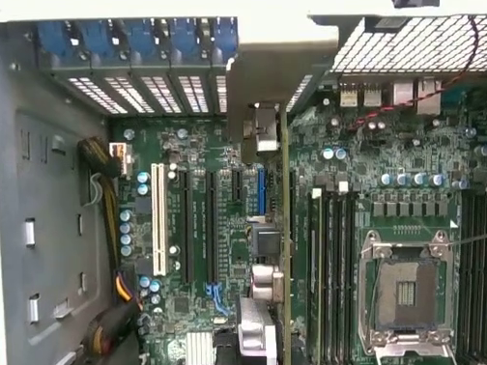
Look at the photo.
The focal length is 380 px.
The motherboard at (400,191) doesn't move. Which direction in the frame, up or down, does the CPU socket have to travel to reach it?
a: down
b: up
b
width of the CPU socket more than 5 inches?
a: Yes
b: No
b
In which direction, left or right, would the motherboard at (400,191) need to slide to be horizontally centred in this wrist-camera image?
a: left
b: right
a
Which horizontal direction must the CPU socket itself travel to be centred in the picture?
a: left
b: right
a
